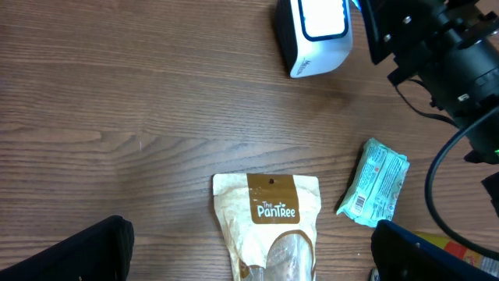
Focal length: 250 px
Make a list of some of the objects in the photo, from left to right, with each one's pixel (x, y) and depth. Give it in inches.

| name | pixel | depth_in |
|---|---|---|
| beige paper pouch | [267, 222] | 12.0 |
| teal plastic packet | [373, 195] | 14.2 |

